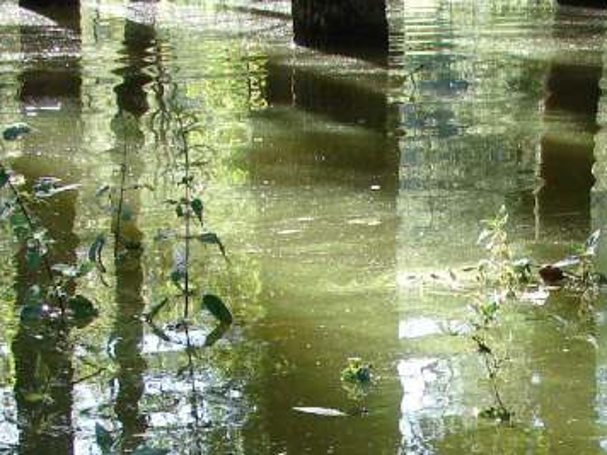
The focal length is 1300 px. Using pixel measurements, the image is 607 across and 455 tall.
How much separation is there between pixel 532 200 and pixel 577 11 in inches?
372

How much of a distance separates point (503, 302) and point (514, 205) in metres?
1.32

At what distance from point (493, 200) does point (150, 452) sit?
3.34 meters

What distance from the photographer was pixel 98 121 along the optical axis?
749 cm

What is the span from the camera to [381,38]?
10.6 meters

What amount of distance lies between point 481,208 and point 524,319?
1.40m

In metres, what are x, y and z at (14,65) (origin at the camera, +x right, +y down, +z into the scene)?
(-2.21, -1.24, 10.17)

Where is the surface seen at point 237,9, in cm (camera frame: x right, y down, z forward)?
(-77, -259, 1553)

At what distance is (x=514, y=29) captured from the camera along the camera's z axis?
1233cm

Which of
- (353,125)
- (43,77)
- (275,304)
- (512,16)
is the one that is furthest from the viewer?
(512,16)

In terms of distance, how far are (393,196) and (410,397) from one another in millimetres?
2295

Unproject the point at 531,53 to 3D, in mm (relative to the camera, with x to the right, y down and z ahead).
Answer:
(1817, -1391, 10274)

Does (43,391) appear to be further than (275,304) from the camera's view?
No

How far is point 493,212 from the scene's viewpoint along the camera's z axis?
16.6 ft

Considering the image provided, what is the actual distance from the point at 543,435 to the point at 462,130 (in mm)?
4036

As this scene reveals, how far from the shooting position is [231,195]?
220 inches

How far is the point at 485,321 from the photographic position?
11.4 ft

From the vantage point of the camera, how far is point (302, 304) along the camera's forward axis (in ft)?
13.2

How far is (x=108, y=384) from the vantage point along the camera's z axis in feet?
11.1

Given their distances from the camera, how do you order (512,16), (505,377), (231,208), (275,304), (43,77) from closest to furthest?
(505,377), (275,304), (231,208), (43,77), (512,16)

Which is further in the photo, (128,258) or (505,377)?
(128,258)

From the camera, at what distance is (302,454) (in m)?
2.93

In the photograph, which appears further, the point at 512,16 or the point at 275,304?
the point at 512,16
